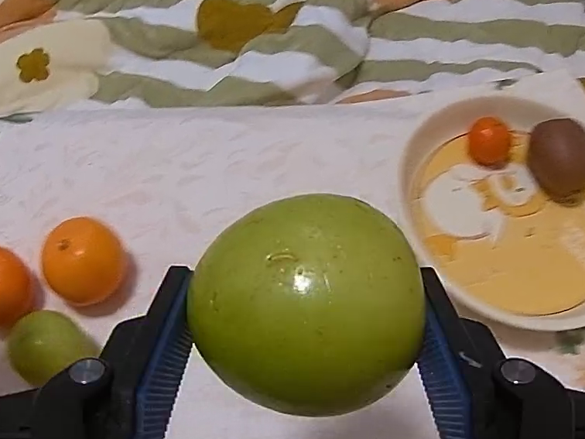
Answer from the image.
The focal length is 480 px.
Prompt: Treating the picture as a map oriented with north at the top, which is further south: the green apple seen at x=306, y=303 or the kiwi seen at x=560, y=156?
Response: the green apple

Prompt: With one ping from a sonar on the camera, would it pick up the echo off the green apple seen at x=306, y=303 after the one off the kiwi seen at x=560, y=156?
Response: no

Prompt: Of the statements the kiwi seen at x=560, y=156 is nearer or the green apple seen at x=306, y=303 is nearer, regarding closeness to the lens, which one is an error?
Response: the kiwi is nearer

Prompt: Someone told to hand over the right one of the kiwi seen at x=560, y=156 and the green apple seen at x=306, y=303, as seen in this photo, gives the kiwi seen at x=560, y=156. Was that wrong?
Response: no

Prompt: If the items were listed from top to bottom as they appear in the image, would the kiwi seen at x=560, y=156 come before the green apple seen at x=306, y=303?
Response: yes

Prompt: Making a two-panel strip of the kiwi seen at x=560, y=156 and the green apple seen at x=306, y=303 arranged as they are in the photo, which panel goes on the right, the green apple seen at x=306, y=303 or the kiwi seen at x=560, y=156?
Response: the kiwi

